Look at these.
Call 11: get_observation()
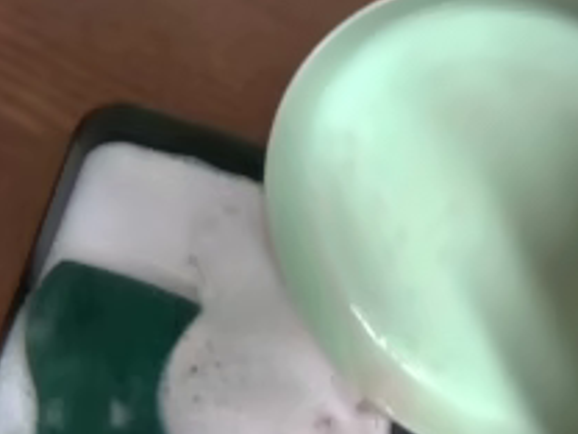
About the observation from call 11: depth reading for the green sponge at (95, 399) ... 39.9 cm
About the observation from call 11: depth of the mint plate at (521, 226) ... 28.4 cm
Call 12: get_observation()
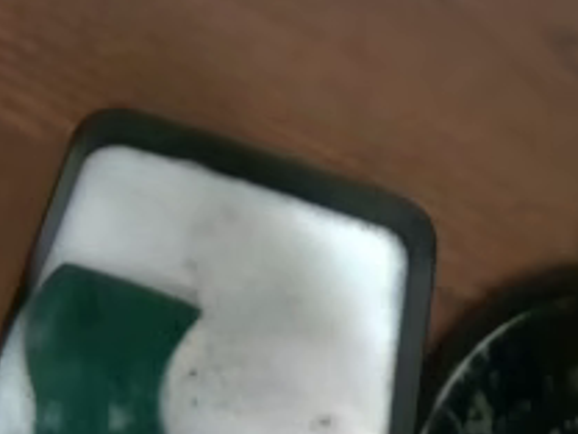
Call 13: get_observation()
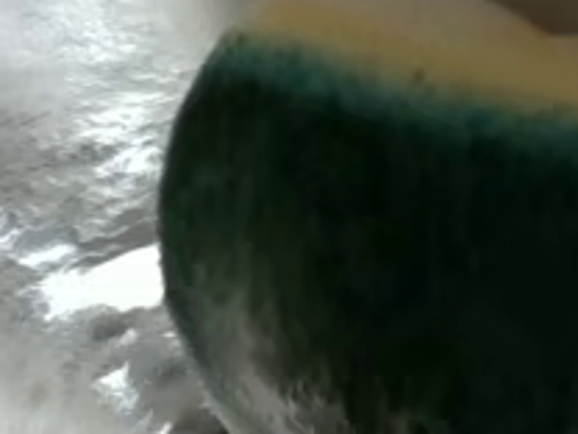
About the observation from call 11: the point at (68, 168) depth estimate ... 46.2 cm
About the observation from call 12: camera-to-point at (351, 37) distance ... 58.1 cm
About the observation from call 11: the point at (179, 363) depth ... 43.5 cm
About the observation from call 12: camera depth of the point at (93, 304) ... 42.8 cm
